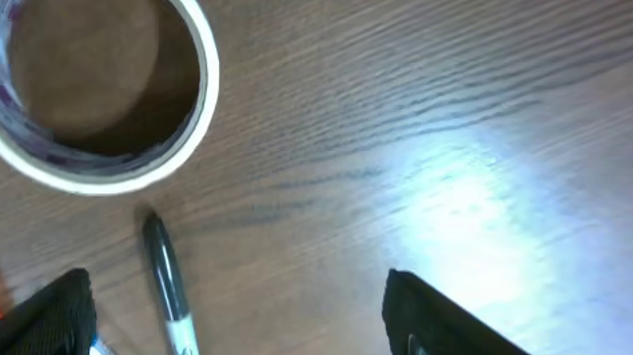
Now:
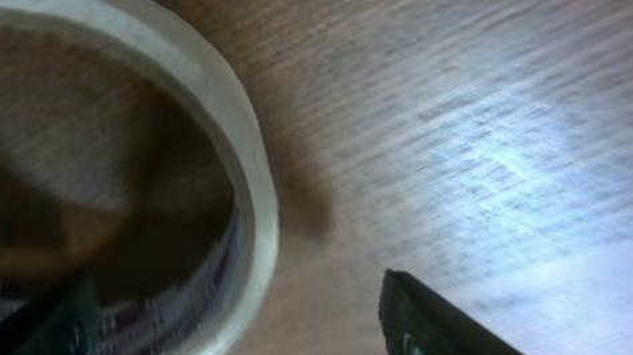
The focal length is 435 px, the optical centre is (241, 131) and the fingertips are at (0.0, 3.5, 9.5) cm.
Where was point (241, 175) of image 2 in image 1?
[198, 37]
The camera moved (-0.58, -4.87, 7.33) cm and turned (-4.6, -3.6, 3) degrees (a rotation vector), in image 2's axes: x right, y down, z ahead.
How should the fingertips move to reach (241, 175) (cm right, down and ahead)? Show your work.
Match in image 1: (198, 37)
Lens distortion: small
Without the rotation = (198, 37) rotated by (4.6, 3.6, -3) degrees = (219, 2)
Parallax in y = 2 − 175 = -173 px
Pixels from centre = 2 − 131 = -129 px
Depth = (focal length × move down − pixels from centre × move ahead) / parallax = (435 × (-4.87) − (-129) × 7.33) / (-173) = (-2118.45 − (-945.57)) / (-173) = -1172.88 / (-173) = 6.8 cm
Right of the camera = (x − centre x) × depth / focal length = (241 − 241) × 6.8 / 435 = 0.0 cm
Down from the camera = (y − centre y) × depth / focal length = (175 − 131) × 6.8 / 435 = 0.7 cm
From the fingertips = (right, down, depth) − fingertips = (0.0, 0.7, 6.8) − (0.0, 3.5, 9.5) = (0.0, -2.8, -2.7) cm
Between the fingers? no
